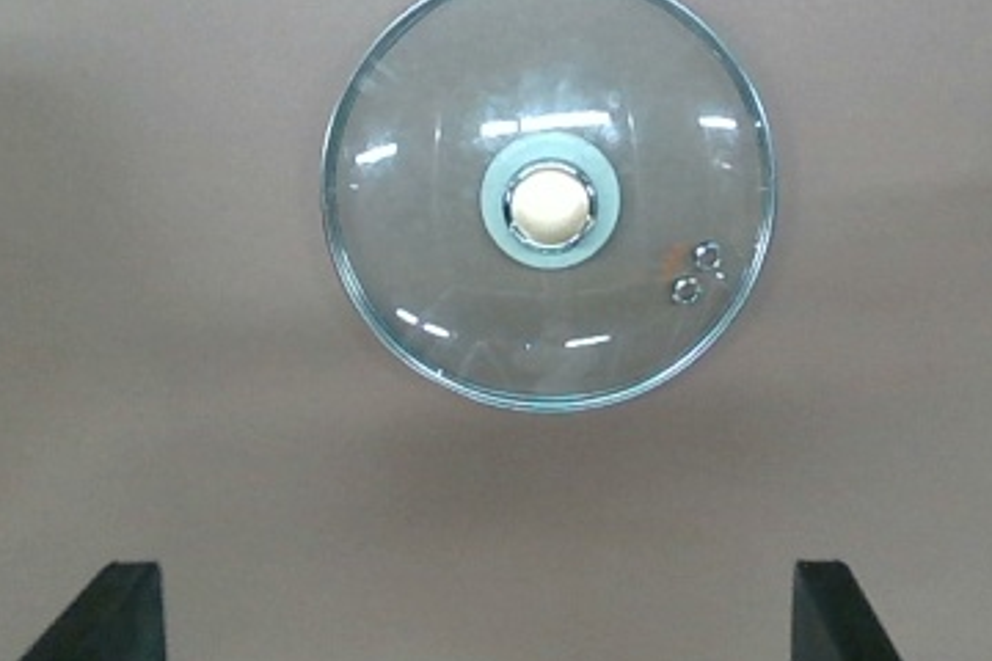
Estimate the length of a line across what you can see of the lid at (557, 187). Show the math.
Actual size ≈ 23.9 cm
Edges: (323, 187), (772, 187)
Size in pixels = 772 - 323 = 449 px
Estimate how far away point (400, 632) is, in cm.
59.8
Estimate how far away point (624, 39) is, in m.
0.561
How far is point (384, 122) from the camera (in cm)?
56.6
